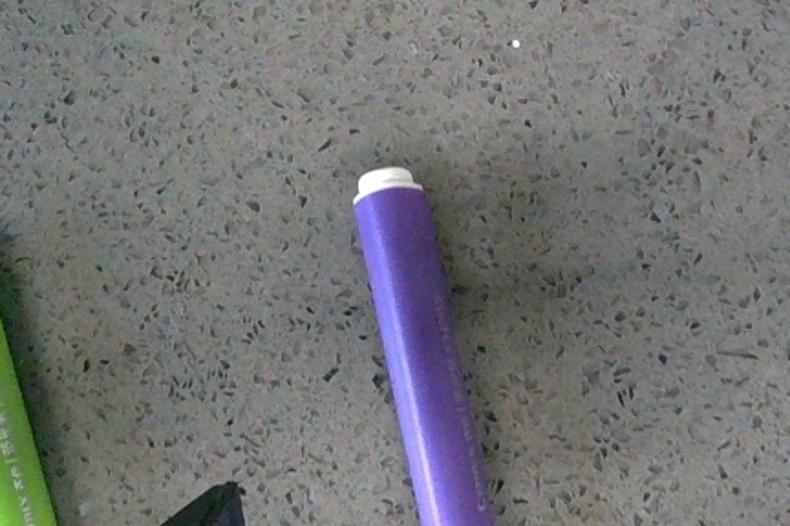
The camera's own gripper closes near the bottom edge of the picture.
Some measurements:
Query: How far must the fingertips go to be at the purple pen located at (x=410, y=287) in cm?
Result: 6.3
